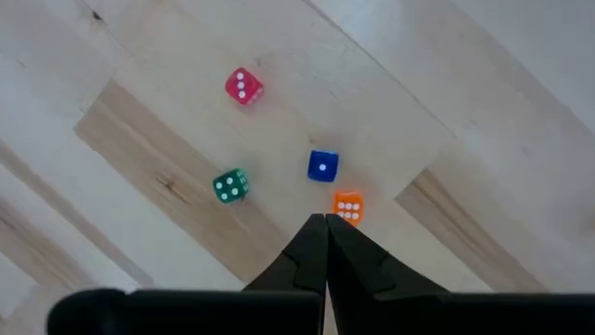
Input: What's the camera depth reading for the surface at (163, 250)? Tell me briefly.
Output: The camera is 17.7 cm from the surface at (163, 250).
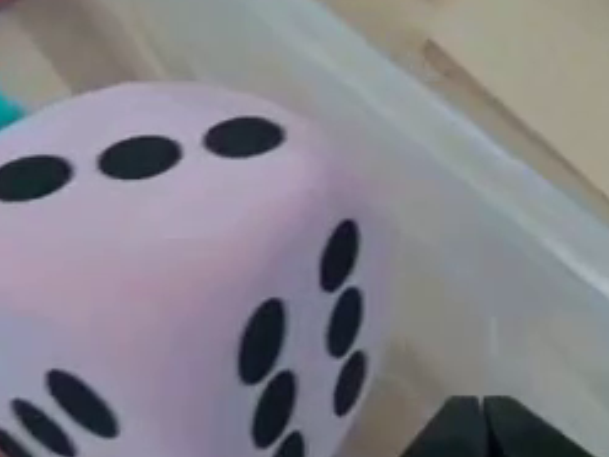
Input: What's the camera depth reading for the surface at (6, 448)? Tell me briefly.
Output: The camera is 18.5 cm from the surface at (6, 448).
